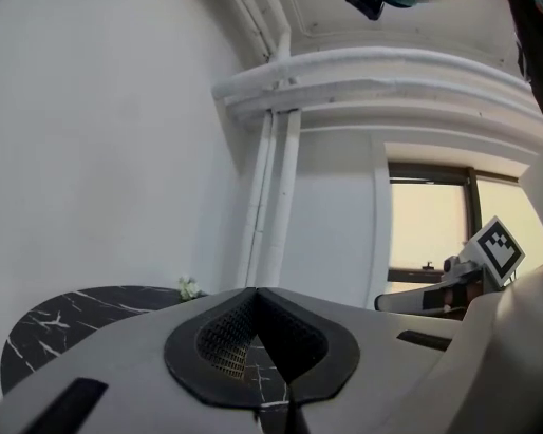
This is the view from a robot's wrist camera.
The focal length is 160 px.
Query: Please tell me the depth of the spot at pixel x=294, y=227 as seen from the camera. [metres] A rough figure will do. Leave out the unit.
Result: 1.06
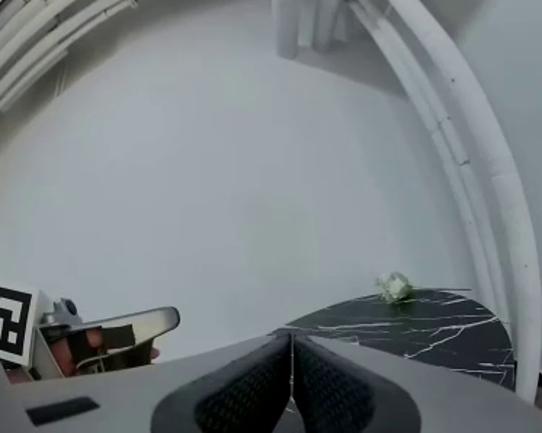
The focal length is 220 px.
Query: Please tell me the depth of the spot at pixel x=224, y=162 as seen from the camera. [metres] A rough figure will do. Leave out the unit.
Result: 0.99
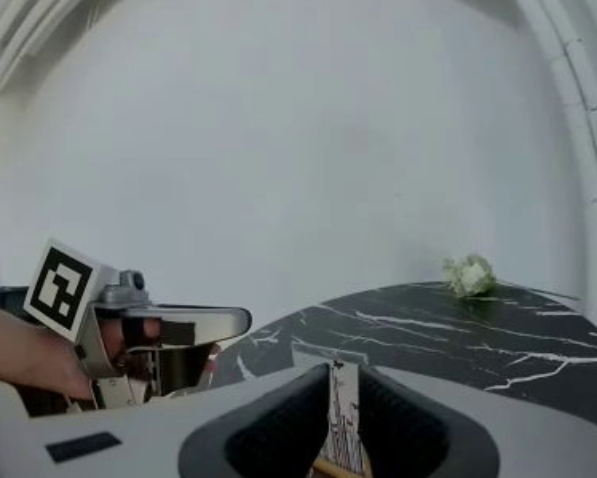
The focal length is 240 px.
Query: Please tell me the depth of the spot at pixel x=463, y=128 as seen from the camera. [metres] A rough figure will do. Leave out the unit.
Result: 0.61
